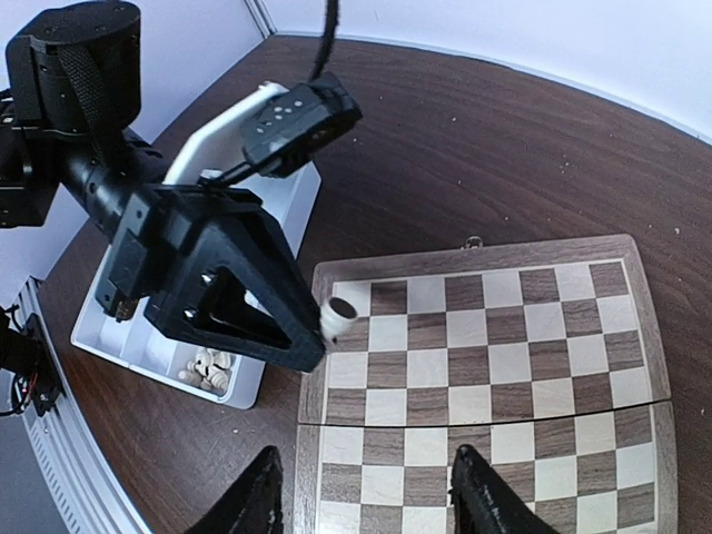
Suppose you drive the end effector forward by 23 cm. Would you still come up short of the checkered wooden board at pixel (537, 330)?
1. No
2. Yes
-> 1
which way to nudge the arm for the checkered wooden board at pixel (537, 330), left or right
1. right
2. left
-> 1
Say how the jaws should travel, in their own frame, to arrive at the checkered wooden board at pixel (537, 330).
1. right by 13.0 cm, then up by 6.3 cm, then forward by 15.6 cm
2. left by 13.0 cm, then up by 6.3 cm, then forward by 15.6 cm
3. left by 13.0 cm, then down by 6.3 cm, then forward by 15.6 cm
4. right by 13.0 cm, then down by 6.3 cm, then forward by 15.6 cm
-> 4
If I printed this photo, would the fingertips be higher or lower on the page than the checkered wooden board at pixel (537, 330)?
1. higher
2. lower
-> 2
